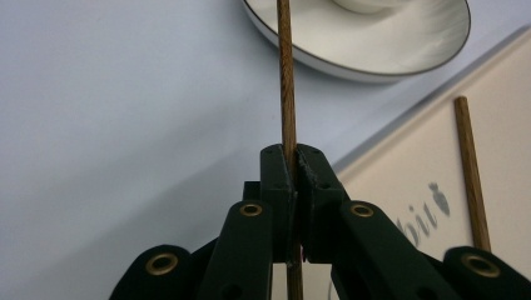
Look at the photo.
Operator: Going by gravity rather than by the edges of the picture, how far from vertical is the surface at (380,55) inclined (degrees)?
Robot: 85°
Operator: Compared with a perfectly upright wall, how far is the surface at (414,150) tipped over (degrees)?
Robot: 90°
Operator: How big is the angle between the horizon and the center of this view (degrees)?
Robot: 63°
